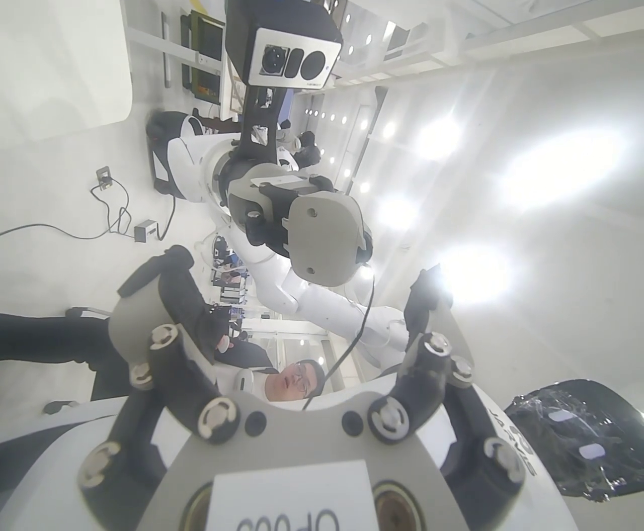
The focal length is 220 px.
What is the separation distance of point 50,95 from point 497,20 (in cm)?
589.7

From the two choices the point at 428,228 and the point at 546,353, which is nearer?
the point at 546,353

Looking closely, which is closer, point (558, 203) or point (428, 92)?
point (558, 203)

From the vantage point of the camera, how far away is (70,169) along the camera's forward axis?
3.627 feet

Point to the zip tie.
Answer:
(362,327)

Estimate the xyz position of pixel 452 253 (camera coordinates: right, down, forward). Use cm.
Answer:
(289.1, -20.5, 454.1)

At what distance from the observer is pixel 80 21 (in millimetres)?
261

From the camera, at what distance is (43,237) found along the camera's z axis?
101.6cm

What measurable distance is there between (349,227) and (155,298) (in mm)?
94

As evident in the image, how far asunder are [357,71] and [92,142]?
608.3 cm

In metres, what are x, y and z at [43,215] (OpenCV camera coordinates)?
(-1.189, -0.214, 1.001)

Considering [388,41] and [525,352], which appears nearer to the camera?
[525,352]

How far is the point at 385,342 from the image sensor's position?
493 millimetres

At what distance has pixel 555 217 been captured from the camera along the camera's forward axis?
348.5cm

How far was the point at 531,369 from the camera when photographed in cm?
370.6

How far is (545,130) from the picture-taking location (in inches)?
138.28

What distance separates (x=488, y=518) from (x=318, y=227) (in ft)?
0.384

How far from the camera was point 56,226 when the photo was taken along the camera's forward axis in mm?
1074
